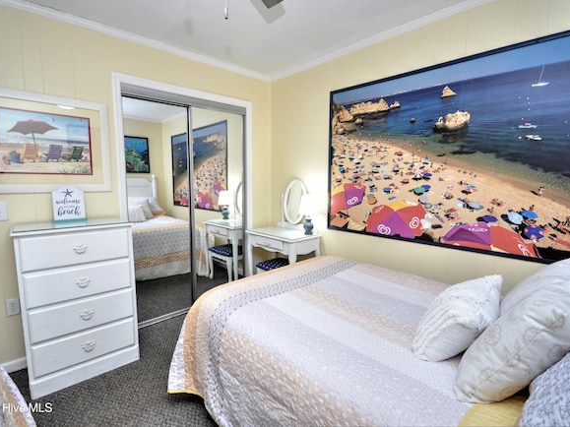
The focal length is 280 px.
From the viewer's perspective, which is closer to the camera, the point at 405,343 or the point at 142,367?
the point at 405,343

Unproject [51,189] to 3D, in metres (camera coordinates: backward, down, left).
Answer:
(-2.05, -0.18, 1.73)

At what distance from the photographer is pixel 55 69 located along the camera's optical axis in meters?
2.02

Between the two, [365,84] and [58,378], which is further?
[365,84]

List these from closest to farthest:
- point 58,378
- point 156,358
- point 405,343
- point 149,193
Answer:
point 405,343
point 58,378
point 156,358
point 149,193

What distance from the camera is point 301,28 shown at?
230cm

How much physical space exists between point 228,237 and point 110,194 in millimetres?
1292

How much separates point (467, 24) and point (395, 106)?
26.0 inches

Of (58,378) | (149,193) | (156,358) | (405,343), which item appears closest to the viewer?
(405,343)

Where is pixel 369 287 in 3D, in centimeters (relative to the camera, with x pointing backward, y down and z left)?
(-187, 49, -55)

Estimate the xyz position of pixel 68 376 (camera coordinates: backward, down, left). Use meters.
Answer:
(-1.87, 1.09, 1.46)

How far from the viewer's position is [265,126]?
3438mm

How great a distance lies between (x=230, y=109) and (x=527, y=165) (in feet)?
8.50

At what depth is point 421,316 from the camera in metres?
1.50

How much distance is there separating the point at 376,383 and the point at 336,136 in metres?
2.23

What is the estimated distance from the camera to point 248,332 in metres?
1.34

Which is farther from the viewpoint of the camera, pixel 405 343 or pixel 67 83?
pixel 67 83

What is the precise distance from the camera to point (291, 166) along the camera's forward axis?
10.7 ft

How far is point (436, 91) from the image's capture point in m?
2.13

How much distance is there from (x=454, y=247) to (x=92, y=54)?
3.12 m

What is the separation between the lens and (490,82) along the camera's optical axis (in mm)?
1900

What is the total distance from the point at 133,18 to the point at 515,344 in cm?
290

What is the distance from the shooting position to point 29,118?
1.95 m
